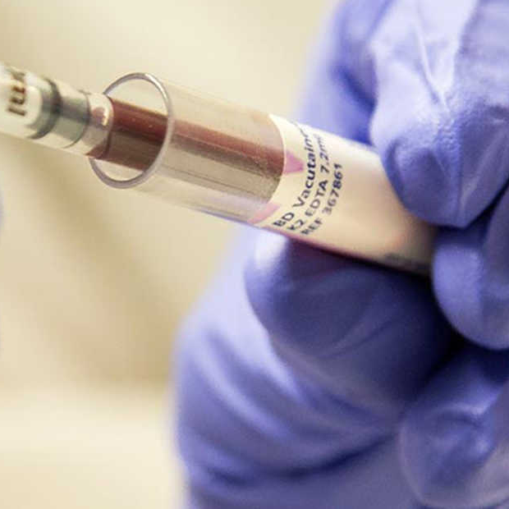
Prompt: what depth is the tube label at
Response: 260 millimetres

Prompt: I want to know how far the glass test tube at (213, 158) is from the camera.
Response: 243 millimetres

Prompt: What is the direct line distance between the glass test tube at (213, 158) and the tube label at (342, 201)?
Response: 27 millimetres

